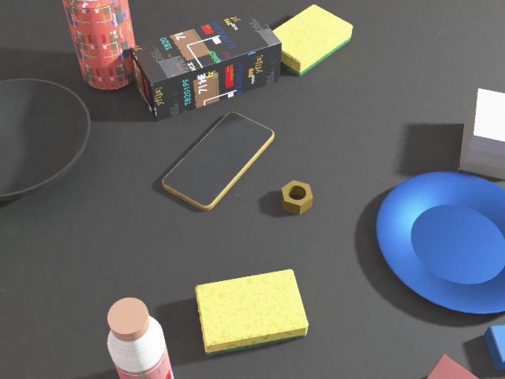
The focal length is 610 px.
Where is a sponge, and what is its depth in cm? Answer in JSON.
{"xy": [250, 312], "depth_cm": 57.6}
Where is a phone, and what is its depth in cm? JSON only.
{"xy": [218, 161], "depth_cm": 71.6}
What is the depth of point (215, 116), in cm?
77.4
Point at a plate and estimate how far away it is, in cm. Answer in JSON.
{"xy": [447, 239], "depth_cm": 65.6}
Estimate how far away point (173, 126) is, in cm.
76.2
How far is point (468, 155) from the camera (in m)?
0.703
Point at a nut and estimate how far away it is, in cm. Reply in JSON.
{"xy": [296, 190], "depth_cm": 69.1}
